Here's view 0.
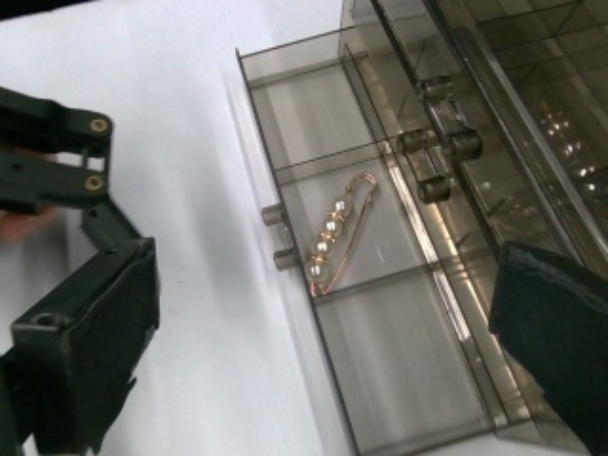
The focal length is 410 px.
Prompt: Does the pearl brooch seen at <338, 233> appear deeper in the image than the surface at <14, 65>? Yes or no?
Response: no

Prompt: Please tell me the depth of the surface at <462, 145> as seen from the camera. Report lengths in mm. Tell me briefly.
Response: 150 mm from the camera.

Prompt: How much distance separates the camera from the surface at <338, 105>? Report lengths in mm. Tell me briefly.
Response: Its depth is about 264 mm.

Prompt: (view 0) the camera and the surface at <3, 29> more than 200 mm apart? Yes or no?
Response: yes

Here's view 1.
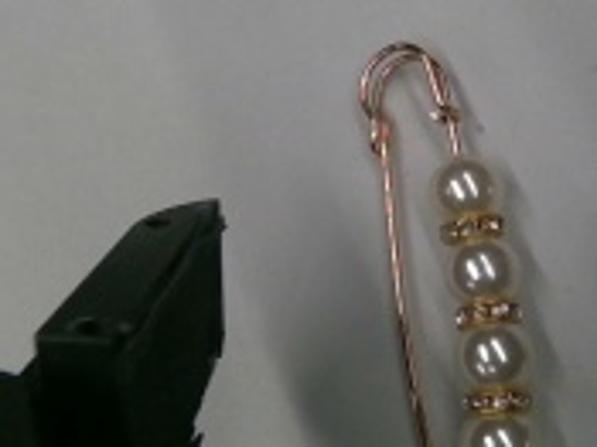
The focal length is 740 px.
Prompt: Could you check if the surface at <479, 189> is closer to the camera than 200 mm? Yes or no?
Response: yes

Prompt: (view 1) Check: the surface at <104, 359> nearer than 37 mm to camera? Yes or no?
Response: no

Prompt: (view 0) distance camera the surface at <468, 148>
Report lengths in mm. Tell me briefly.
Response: Maybe 151 mm.

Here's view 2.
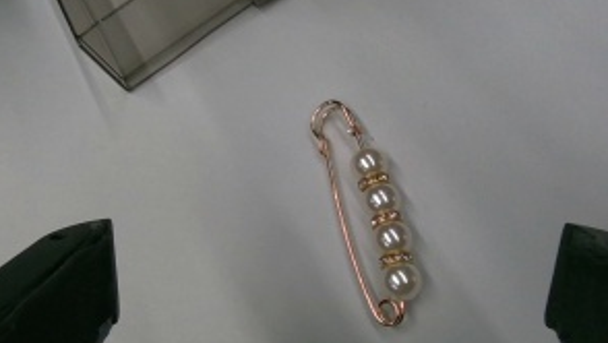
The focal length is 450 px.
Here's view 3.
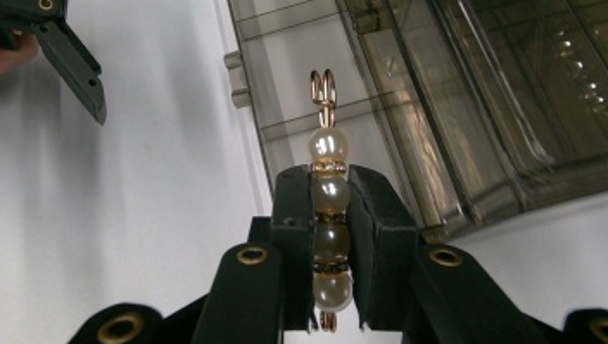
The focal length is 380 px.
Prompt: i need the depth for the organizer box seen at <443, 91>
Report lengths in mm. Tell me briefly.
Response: 133 mm, roughly.

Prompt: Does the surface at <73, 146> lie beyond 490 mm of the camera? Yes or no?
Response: no

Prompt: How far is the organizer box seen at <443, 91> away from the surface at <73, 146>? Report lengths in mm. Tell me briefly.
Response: Roughly 213 mm.

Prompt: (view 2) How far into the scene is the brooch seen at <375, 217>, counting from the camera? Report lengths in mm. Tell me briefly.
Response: I'd estimate 139 mm.

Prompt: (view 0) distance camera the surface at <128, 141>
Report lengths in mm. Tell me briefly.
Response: Looks like 253 mm.

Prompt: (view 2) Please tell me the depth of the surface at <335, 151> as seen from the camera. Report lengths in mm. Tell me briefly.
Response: Its depth is about 156 mm.

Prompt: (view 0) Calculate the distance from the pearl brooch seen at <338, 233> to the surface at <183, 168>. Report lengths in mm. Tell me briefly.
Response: I'd say 102 mm.

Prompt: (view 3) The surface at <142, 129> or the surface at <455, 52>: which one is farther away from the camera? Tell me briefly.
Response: The surface at <142, 129> is deeper.

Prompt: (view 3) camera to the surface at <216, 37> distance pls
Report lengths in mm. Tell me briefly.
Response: About 244 mm.

